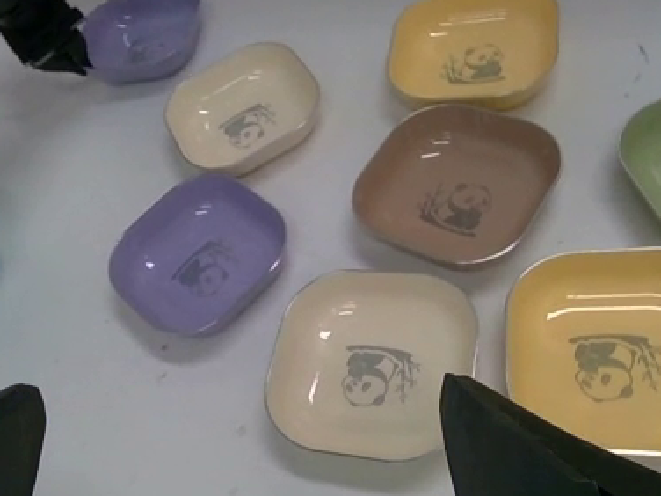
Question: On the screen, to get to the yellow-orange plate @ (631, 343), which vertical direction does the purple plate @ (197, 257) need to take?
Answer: down

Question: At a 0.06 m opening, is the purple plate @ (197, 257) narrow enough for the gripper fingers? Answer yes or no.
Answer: no

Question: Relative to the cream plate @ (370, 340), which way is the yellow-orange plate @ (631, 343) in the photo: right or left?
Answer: right

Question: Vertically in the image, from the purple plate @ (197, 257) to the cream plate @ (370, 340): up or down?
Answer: down

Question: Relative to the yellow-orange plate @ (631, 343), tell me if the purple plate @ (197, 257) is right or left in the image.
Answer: left

